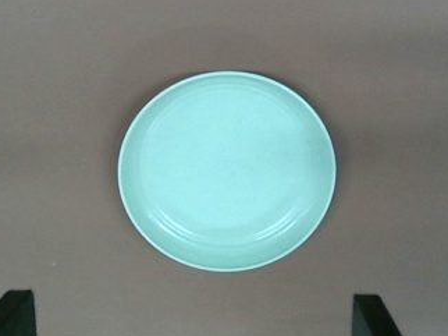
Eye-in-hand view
Query: From this photo, how wide is the blue plate at pixel column 228, row 162?
Result: For the blue plate at pixel column 228, row 162, the width is 19.7 centimeters.
